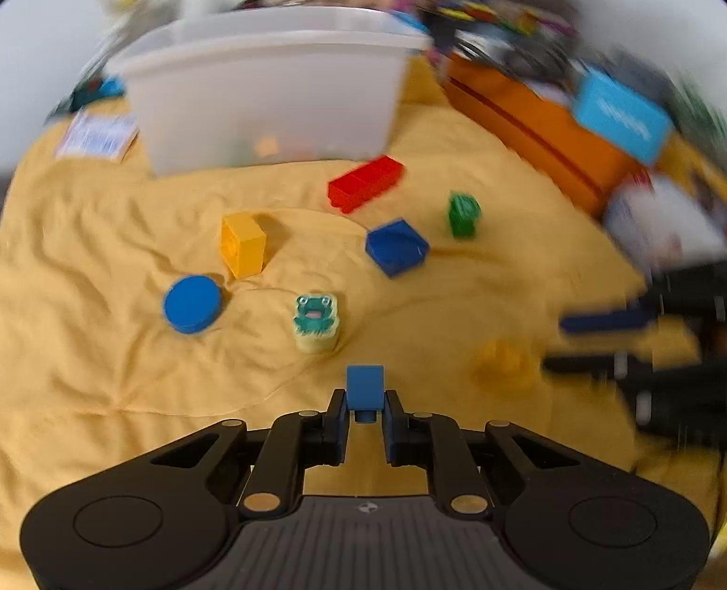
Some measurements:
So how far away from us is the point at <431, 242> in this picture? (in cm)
26.2 cm.
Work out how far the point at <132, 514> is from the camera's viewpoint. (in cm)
4.6 cm.
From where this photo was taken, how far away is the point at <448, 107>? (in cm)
42.1 cm.
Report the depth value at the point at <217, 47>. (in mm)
194 mm.
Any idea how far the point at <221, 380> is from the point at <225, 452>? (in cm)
10.8 cm.
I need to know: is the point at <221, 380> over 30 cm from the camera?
No.
